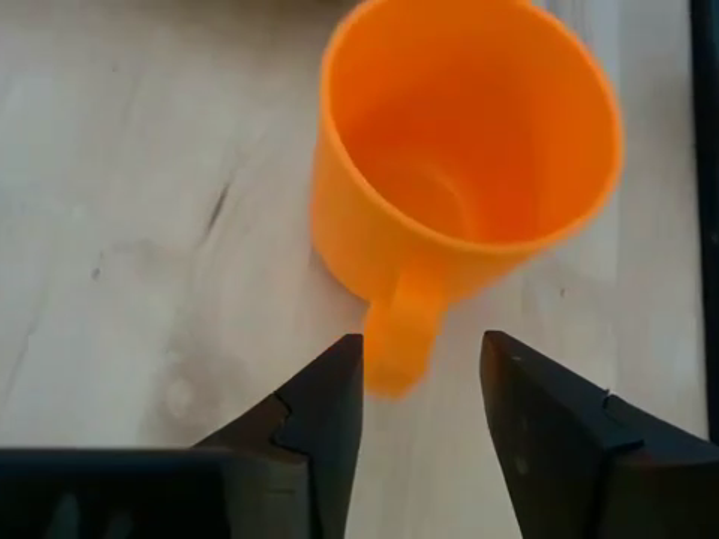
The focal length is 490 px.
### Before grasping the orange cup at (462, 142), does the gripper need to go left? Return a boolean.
False

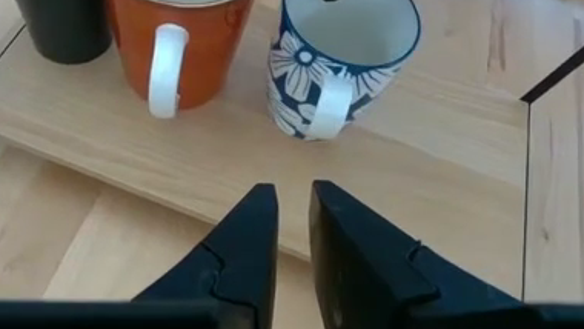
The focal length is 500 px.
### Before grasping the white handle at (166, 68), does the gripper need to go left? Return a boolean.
True

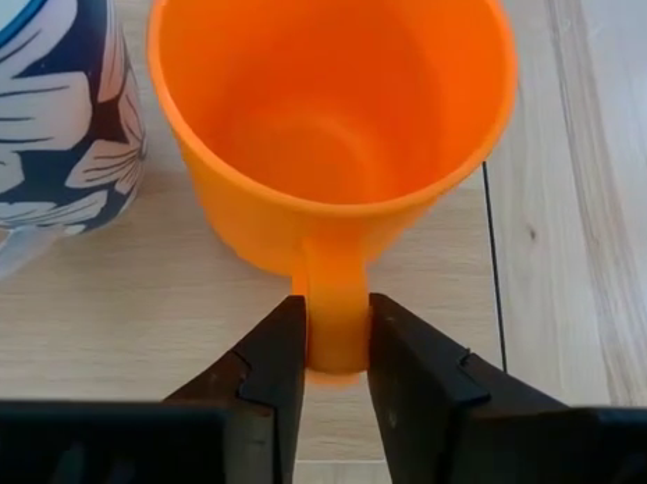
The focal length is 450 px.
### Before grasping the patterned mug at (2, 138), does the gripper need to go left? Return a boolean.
True

